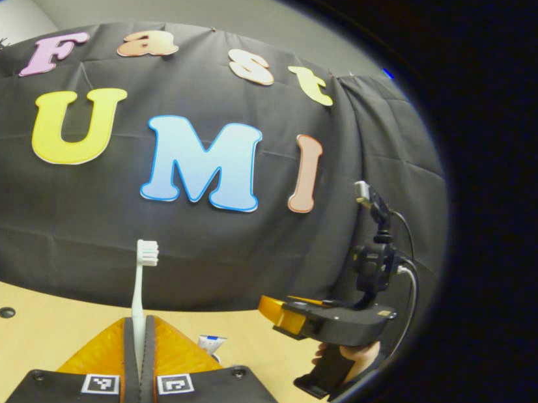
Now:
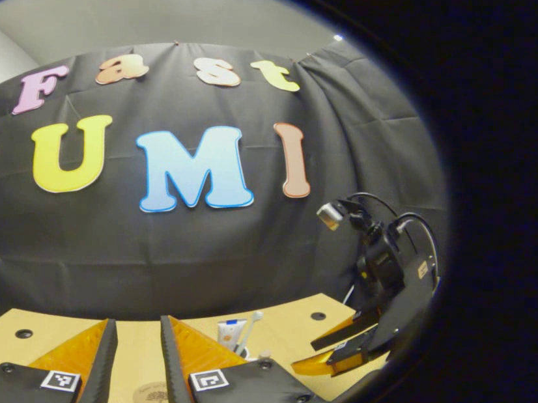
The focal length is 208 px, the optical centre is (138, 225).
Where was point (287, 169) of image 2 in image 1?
[297, 183]
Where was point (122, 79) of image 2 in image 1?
[147, 55]
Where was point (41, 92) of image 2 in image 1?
[54, 56]
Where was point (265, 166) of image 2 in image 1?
[277, 175]
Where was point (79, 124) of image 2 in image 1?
[89, 95]
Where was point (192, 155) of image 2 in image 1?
[205, 149]
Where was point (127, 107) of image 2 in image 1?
[146, 85]
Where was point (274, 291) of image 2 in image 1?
[252, 295]
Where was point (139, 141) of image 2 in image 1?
[151, 123]
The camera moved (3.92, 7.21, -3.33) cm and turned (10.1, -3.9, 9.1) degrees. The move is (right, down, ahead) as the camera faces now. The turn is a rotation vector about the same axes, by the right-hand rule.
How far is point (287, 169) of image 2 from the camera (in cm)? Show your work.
In image 1: (297, 183)
Lens distortion: too large to triangulate
Depth by eye ≈ 65.7 cm
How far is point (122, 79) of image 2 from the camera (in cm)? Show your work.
In image 1: (147, 55)
Lens distortion: too large to triangulate
Depth by eye ≈ 74.6 cm
